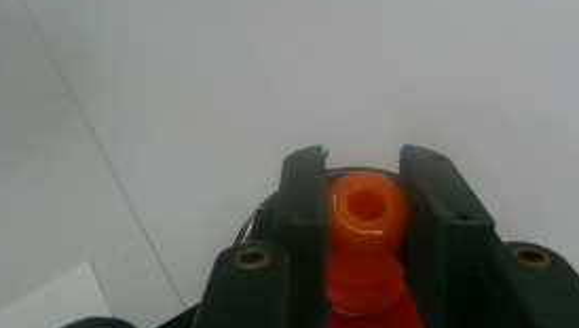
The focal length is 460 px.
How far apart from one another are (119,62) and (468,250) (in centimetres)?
18.3

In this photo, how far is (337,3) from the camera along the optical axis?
0.222m

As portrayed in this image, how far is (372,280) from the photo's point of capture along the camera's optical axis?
93 mm

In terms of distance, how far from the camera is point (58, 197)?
16.4cm

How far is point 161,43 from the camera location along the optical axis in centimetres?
21.5

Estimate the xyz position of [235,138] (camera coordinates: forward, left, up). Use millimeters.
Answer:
(172, 20, 9)

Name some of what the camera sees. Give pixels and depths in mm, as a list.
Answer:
- knob (362, 225): 90 mm

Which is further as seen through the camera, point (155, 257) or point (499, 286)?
point (155, 257)

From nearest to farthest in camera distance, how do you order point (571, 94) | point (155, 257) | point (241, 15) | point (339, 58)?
point (155, 257) → point (571, 94) → point (339, 58) → point (241, 15)

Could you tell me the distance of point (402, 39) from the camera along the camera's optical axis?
19.9 cm

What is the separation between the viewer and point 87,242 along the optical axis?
151mm

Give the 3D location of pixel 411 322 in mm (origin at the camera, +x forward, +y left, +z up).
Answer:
(92, -25, -32)

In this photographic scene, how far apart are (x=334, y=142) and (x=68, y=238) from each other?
0.094 metres

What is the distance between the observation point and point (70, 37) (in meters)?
0.227

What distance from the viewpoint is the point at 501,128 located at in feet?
0.526

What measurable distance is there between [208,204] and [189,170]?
0.057 feet

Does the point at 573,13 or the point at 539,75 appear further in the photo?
the point at 573,13

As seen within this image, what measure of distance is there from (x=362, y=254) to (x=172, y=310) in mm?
68
